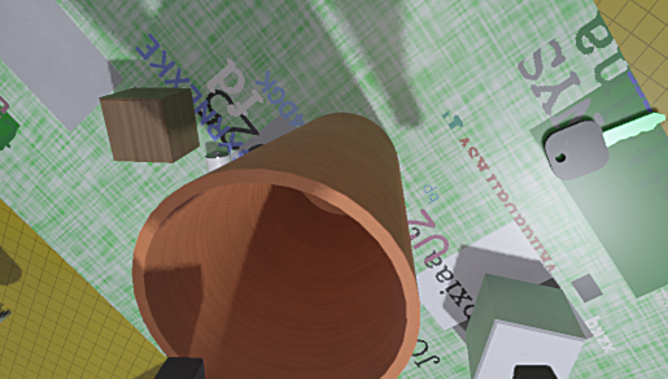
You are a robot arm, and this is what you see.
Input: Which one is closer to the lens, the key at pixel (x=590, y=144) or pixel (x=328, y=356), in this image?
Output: Pixel (x=328, y=356).
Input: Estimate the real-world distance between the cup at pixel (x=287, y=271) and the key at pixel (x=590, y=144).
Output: 12.6 centimeters.
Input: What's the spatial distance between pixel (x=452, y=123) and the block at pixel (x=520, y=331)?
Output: 8.6 centimeters.
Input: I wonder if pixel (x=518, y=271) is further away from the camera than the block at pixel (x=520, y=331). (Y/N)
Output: Y.
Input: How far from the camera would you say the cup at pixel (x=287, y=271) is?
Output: 16.2 centimeters.
